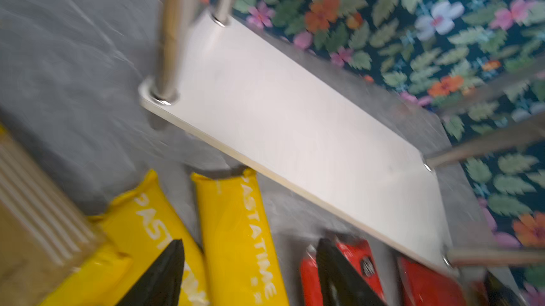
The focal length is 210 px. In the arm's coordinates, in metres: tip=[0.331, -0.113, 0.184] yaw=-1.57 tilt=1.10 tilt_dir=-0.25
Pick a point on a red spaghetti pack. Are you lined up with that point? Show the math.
Red spaghetti pack: at (432, 292)
Spot straight below the gripper: (178, 267)
Offset right in the image ~ 0.353 m
Offset up in the image ~ -0.028 m
Image right, in the arm's axes = (cos(yaw), sin(yaw)) = (cos(-1.57), sin(-1.57)) = (0.001, -1.000)
Image up, in the arm's axes = (-sin(yaw), cos(yaw)) = (1.000, 0.001)
Move = offset right * image right + offset up * image up = 0.353 * (0.001, -1.000) + (-0.028) * (1.000, 0.001) = (-0.028, -0.353) m
New position = tip + move = (0.331, -0.113) + (-0.028, -0.353) = (0.303, -0.466) m
Length of the move = sqrt((-0.028)**2 + (-0.353)**2) = 0.354 m
Lined up (within 0.02 m)? 0.354 >= 0.02, so no
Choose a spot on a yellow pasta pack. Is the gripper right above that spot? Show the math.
Yellow pasta pack: at (245, 277)
Spot straight below the gripper: (178, 267)
Offset right in the image ~ 0.061 m
Offset up in the image ~ -0.008 m
Image right, in the arm's axes = (cos(yaw), sin(yaw)) = (cos(-1.57), sin(-1.57)) = (0.001, -1.000)
Image up, in the arm's axes = (-sin(yaw), cos(yaw)) = (1.000, 0.001)
Move = offset right * image right + offset up * image up = 0.061 * (0.001, -1.000) + (-0.008) * (1.000, 0.001) = (-0.008, -0.061) m
New position = tip + move = (0.331, -0.113) + (-0.008, -0.061) = (0.323, -0.174) m
Length of the move = sqrt((-0.008)**2 + (-0.061)**2) = 0.062 m
Lined up (within 0.02 m)? 0.062 >= 0.02, so no
